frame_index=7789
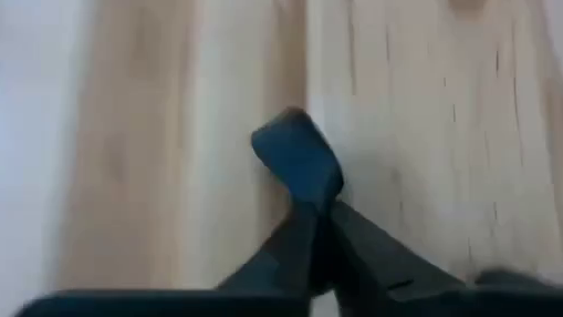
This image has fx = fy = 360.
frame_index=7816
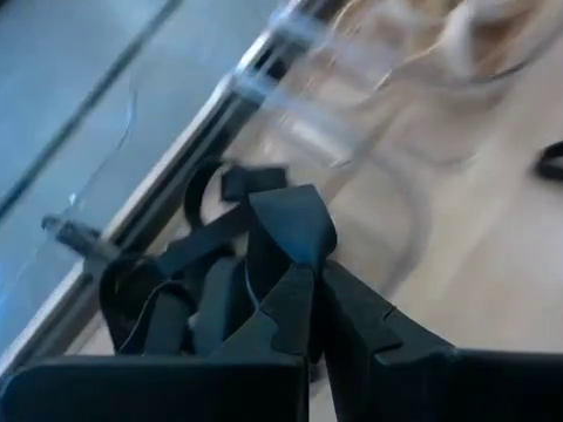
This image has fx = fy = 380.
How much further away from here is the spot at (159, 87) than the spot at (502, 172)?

1337 mm

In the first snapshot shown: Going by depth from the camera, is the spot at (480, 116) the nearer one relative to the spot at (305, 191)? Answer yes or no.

no

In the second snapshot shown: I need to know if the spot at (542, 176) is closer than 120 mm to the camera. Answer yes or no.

no

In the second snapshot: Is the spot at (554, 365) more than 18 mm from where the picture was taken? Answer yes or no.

yes

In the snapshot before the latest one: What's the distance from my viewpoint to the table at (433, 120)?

129 mm

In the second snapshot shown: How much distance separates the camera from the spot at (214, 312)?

193 mm

